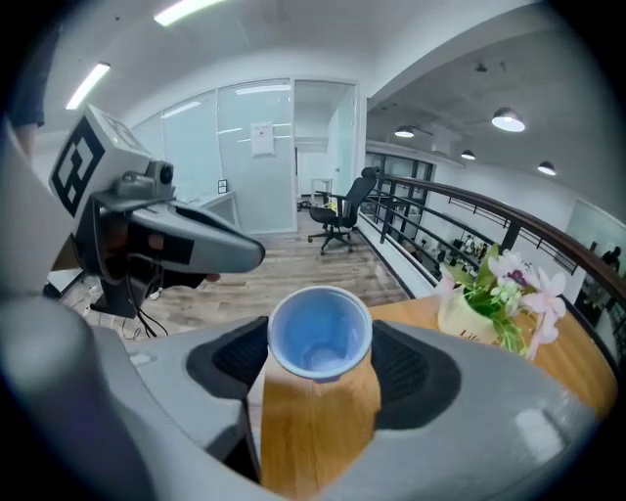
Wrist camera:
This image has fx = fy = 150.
depth separation the spot at pixel column 267, row 371 to the spot at pixel column 447, row 236 (feet): 16.8
the spot at pixel column 261, row 147 depth value (feet): 6.0
depth gap the spot at pixel column 368, row 146 vs the spot at pixel column 230, row 198 (feet): 7.6
nearest to cam (the blue cup at column 320, row 331|the spot at pixel column 403, row 291): blue cup at column 320, row 331
